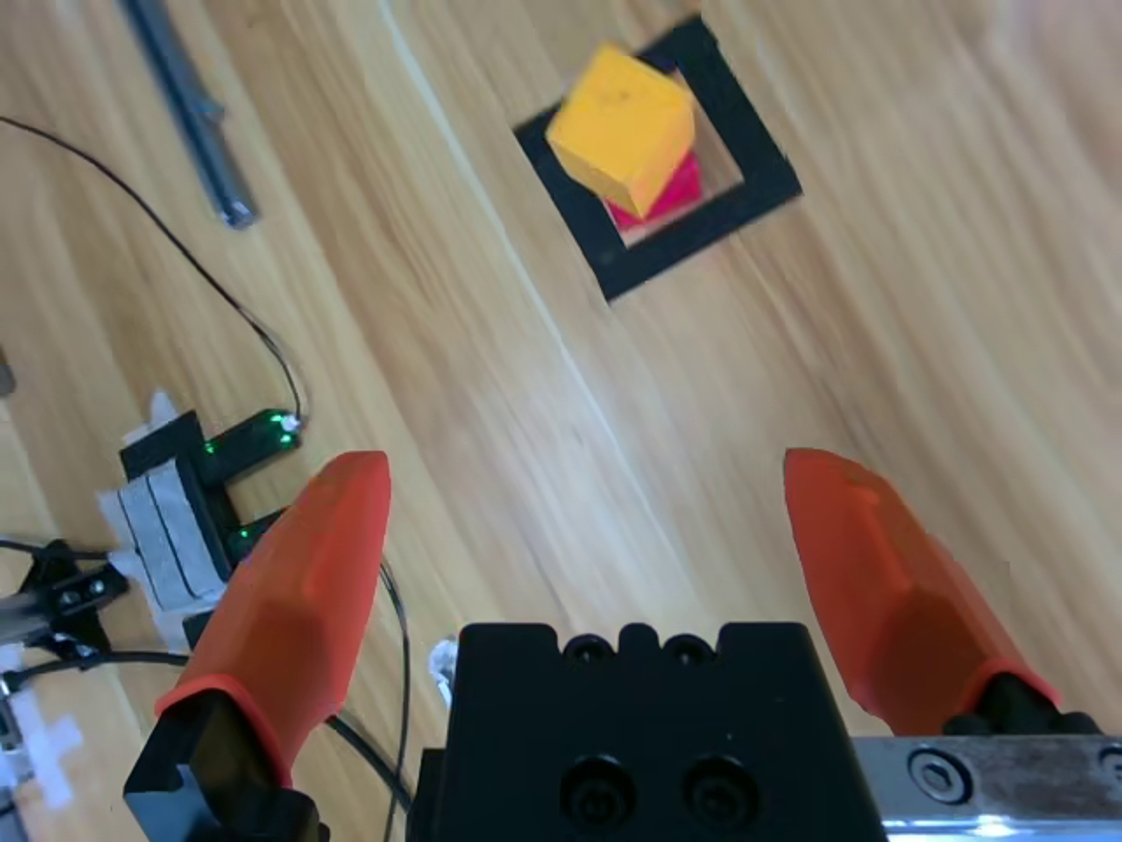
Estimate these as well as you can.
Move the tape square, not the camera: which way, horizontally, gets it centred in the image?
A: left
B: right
A

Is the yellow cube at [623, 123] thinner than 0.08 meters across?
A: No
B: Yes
B

